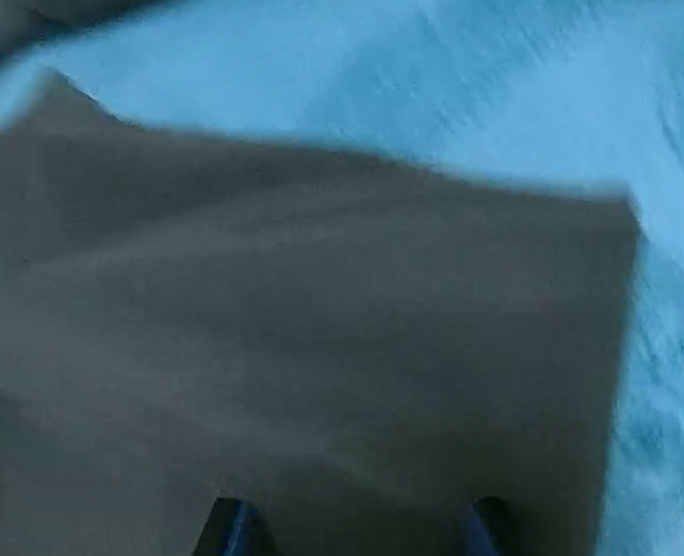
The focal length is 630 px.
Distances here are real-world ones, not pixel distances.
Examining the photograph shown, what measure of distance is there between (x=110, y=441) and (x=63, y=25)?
26.2 cm

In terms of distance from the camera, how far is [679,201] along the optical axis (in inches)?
5.47

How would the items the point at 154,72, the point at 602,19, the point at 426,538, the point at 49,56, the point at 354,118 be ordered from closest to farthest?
the point at 426,538
the point at 602,19
the point at 354,118
the point at 154,72
the point at 49,56

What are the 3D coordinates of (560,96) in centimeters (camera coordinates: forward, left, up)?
(16.3, -6.0, 5.2)

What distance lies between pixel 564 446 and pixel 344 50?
0.147 metres

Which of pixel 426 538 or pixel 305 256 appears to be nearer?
pixel 426 538

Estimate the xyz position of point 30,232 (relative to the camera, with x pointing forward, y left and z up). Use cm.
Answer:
(22.8, 12.3, 2.0)

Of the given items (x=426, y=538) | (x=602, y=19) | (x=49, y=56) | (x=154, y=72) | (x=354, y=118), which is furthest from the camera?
(x=49, y=56)

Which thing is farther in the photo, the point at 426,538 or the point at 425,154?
the point at 425,154

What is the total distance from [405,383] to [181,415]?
6.2 cm

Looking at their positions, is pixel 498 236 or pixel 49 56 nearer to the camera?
pixel 498 236

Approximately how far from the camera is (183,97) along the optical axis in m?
0.245

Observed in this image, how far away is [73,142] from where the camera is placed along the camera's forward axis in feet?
0.731

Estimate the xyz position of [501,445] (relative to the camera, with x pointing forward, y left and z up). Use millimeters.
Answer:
(138, -37, -38)

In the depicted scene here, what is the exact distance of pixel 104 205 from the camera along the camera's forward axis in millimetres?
211

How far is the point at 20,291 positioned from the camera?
211 mm

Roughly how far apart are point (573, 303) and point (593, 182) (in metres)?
0.033

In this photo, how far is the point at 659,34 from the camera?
5.99 inches

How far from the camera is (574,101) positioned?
6.32 inches

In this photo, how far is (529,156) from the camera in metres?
0.163

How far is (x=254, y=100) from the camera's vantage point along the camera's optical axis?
0.223 metres

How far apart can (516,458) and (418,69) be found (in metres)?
0.121

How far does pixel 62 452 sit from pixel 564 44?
195 mm
